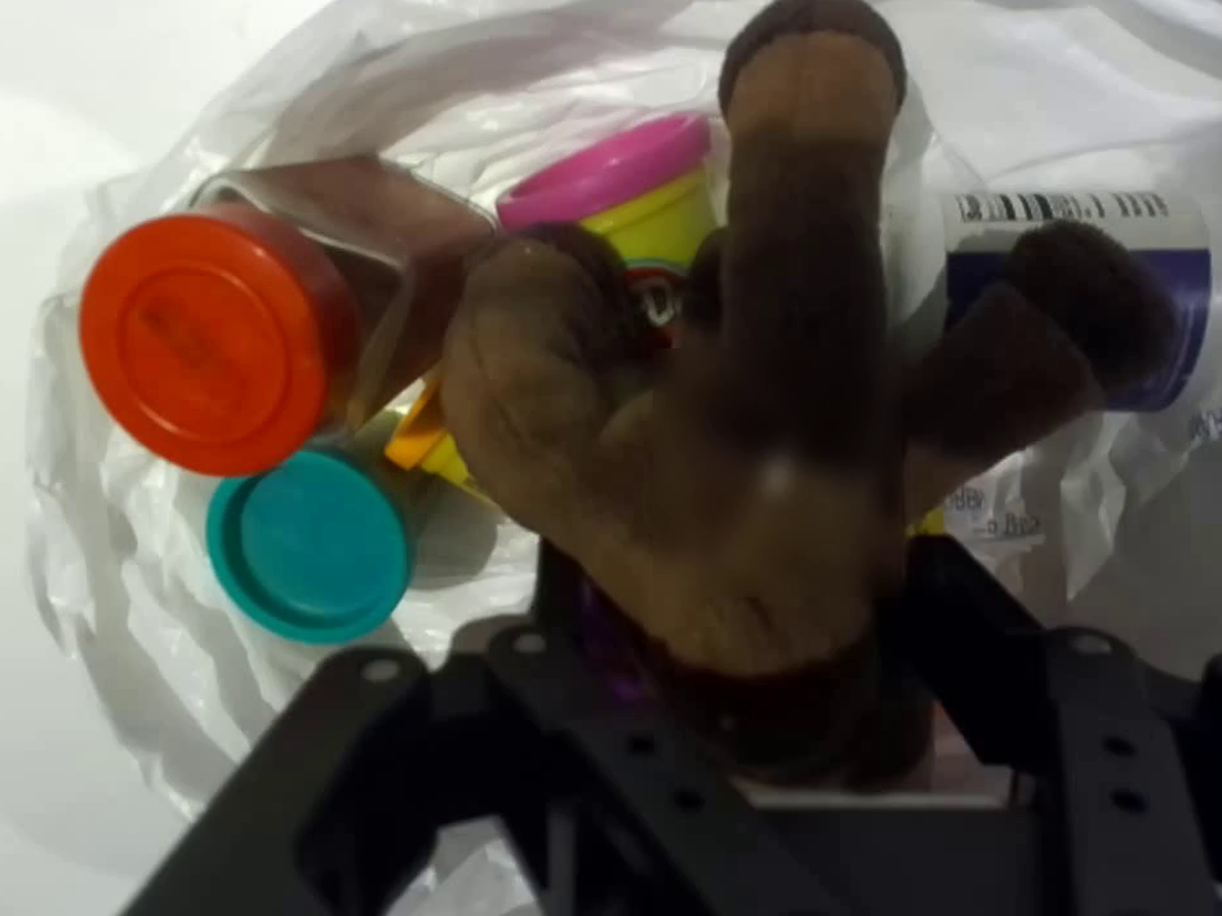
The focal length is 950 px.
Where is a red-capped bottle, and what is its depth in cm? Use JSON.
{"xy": [204, 342], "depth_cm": 15.3}
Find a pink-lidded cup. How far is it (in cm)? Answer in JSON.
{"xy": [636, 181], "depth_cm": 19.4}
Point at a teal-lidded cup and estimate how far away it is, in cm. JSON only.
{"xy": [312, 545], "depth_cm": 22.2}
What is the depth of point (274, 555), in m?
0.226
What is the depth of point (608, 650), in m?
0.141
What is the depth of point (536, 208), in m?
0.202
